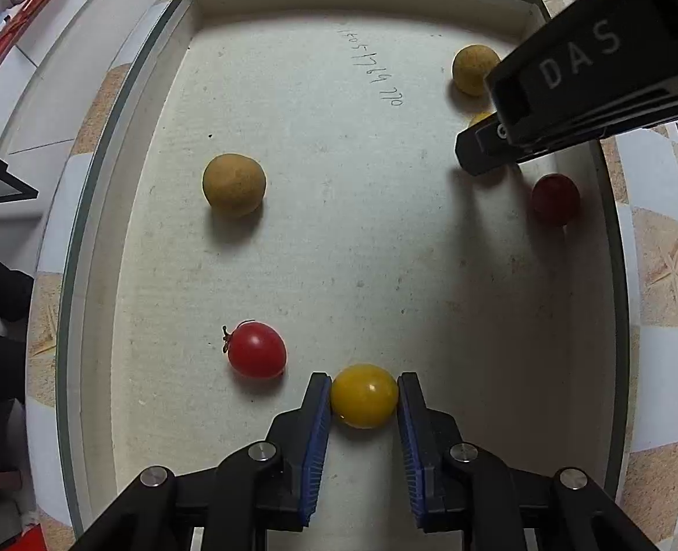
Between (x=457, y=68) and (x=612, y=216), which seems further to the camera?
(x=457, y=68)

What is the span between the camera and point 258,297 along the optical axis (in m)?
0.134

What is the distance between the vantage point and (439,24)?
165mm

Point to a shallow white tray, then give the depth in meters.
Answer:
(93, 255), 0.120 meters

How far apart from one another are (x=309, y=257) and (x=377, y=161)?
0.163 ft

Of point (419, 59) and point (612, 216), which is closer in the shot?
point (612, 216)

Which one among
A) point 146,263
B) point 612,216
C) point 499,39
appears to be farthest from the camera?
point 499,39

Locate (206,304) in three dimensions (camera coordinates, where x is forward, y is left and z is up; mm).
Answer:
(134, 52, -11)

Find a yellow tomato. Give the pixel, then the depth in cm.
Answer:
(365,403), 10.4 cm

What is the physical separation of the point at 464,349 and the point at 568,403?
0.185 ft

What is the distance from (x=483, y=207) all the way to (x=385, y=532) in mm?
139

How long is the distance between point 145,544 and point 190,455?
85mm

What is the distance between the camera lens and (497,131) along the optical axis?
10.4cm

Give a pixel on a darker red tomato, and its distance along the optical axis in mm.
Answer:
[555,197], 124 mm

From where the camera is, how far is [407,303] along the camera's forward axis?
0.433 feet

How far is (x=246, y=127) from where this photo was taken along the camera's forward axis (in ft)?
0.493

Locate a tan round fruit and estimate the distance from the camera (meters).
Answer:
(234, 184), 0.121 meters

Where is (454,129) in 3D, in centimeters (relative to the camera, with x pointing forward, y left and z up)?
(14.8, -5.2, 6.7)

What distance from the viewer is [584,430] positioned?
0.363 ft

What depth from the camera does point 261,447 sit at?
76 mm

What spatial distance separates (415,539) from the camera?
113 millimetres

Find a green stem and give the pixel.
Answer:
[226, 339]
